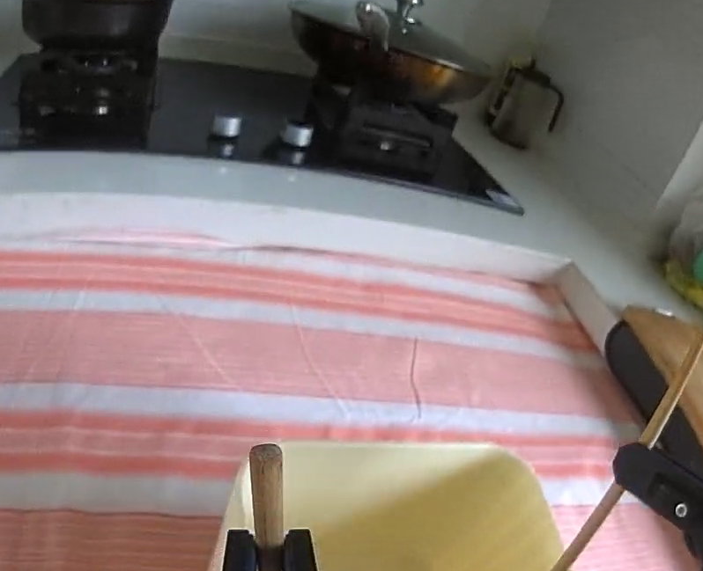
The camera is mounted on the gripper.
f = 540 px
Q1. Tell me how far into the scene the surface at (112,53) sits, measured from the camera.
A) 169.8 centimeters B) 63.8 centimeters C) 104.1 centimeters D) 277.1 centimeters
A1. B

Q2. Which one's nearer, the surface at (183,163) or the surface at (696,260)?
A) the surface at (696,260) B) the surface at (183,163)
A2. B

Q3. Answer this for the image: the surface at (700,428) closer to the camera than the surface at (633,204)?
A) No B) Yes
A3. B

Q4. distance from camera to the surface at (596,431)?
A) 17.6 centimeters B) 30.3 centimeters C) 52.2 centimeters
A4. C

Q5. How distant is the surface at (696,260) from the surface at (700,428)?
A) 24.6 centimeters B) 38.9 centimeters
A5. B

